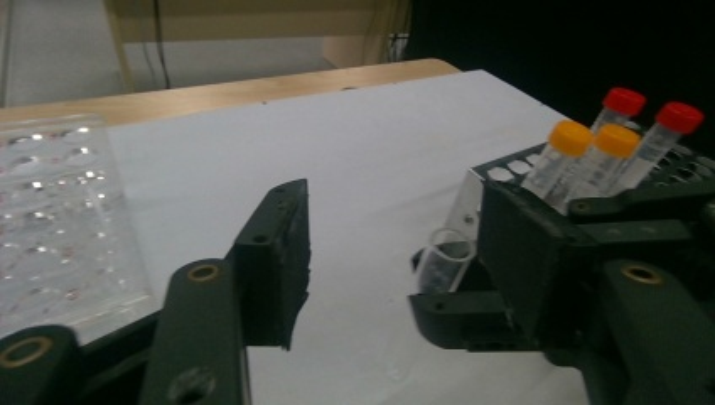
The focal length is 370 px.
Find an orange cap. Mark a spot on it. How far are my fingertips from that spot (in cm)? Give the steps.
Where the fingertips would meet: at (390, 223), depth ≈ 11.2 cm
Orange cap: at (572, 137), depth ≈ 19.8 cm
Forward = object depth - fingertip depth = 19.8 - 11.2 = 8.6 cm
Right of the fingertips ≈ 10.7 cm
Down from the fingertips ≈ -4.2 cm
Straight-line distance = √(forward² + right² + down²) = √(8.6² + 10.7² + (-4.2)²) = 14.4 cm
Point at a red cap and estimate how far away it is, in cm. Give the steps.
Location: (678, 117)
Edges: (673, 130), (686, 104)
Span in the image = √((686 - 673)² + (130 - 104)²) = 29 px
True span ≈ 1.8 cm
Depth = focal length × true span / span in the image = 370 × 1.8 / 29 = 23.0 cm
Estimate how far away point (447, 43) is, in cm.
142.9
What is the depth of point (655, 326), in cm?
5.4
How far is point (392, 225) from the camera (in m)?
0.307
